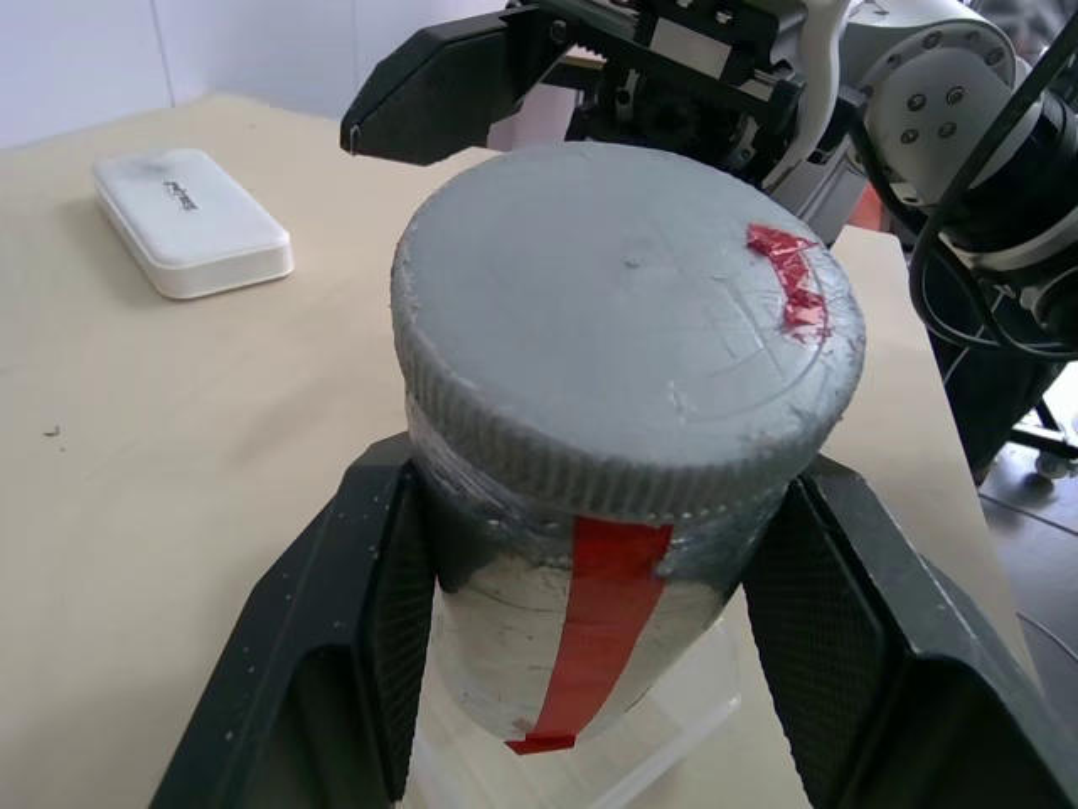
Q: Any idea how wide the grey lid at pixel (597, 344) is in inches? Digits only.
A: 2
